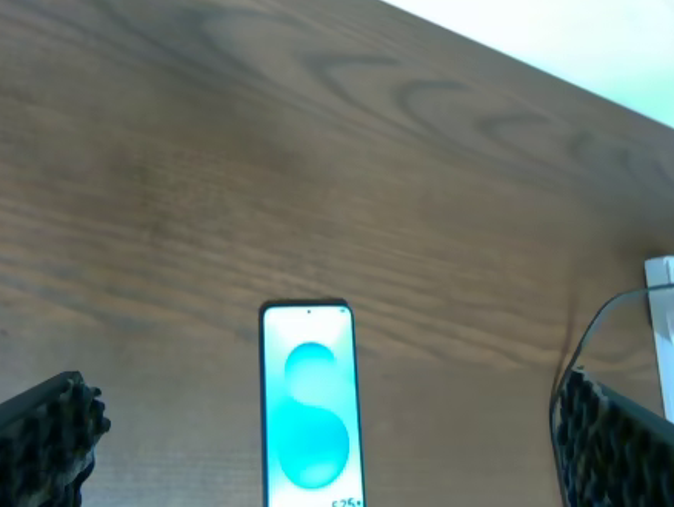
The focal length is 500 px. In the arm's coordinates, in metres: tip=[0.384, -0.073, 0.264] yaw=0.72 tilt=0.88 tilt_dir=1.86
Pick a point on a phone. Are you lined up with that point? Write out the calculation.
Phone: at (311, 421)
Spot straight below the gripper: (145, 397)
Offset right in the image ≈ 0.114 m
Offset up in the image ≈ -0.015 m
Image right, in the arm's axes = (cos(yaw), sin(yaw)) = (cos(0.72), sin(0.72)) = (0.752, 0.659)
Image up, in the arm's axes = (-sin(yaw), cos(yaw)) = (-0.659, 0.752)
Move = offset right × image right + offset up × image up = 0.114 × (0.752, 0.659) + (-0.015) × (-0.659, 0.752) = (0.096, 0.064) m
Goal = tip + move = (0.384, -0.073) + (0.096, 0.064) = (0.480, -0.009) m
Distance to move = √(0.096² + 0.064²) = 0.115 m
Lined up (within 0.02 m)? 0.115 ≥ 0.02, so no
